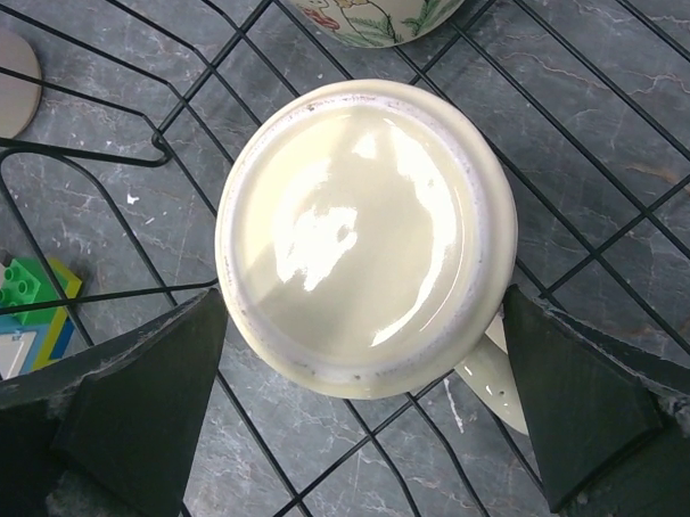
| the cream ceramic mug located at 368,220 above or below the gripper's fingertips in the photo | Above. |
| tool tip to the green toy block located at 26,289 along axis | 9 cm. |
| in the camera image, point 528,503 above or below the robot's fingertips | Below. |
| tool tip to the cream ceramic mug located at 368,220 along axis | 2 cm. |
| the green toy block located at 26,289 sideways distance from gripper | Left by 21 cm. |
